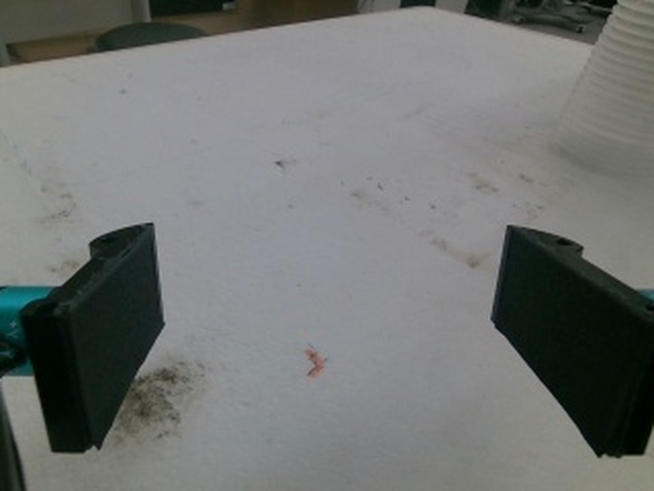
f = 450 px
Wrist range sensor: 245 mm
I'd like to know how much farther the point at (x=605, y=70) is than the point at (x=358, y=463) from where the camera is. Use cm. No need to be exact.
Roughly 14 centimeters
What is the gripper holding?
The gripper is open and holding nothing.
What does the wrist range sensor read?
The wrist range sensor reads 245 mm.
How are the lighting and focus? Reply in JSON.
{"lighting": "dim", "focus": "slightly soft"}
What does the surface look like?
It is a white, flat surface with dark smudges and stains.
